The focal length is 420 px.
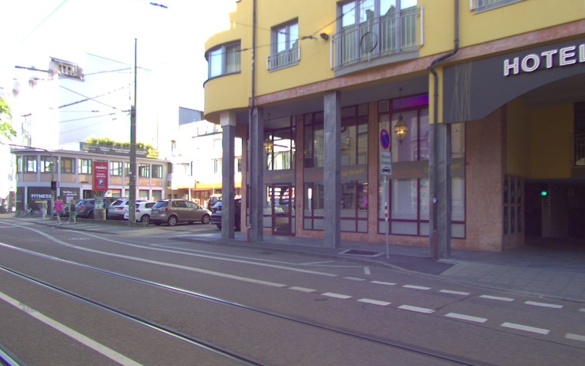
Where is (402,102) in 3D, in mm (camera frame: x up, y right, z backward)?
(2888, 4060, -15824)

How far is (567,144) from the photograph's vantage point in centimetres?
1526

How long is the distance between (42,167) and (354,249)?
3974 centimetres

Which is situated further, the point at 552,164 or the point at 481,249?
the point at 552,164

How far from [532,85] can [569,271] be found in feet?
13.5

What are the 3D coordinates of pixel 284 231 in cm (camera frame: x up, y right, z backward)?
(-248, -42, -2207)

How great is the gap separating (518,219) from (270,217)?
9785mm

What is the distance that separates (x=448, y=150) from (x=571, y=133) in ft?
23.2

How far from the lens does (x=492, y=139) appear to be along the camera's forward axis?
12971mm

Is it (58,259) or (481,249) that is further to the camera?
(481,249)

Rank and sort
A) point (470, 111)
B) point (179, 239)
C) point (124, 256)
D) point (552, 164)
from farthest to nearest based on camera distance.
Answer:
point (179, 239)
point (552, 164)
point (124, 256)
point (470, 111)

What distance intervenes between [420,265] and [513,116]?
683 cm

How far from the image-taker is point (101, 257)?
11.7 m

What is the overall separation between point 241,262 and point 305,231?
22.0ft

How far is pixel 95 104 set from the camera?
5170 centimetres

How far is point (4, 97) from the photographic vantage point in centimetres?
5907

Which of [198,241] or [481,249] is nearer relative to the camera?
[481,249]

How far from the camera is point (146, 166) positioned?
50914 millimetres

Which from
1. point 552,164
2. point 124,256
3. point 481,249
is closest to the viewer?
point 124,256

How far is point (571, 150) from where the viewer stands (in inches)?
598

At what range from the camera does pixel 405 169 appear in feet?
48.3

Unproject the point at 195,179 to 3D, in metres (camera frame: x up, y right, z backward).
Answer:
(0.42, -12.01, -51.90)

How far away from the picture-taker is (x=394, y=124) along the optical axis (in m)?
15.2
